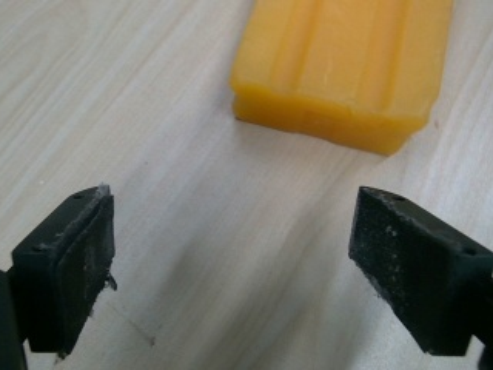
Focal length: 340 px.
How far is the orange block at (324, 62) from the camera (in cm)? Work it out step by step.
True size: about 7.2 cm
Edges: (237, 49), (441, 81)
Size in the image = sqrt((441 - 237)^2 + (81 - 49)^2) = 206 px
Depth = focal length * true size / size in the image = 340 * 7.2 / 206 = 11.9 cm
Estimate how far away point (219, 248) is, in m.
0.134
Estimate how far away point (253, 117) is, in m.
0.142
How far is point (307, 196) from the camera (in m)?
0.136
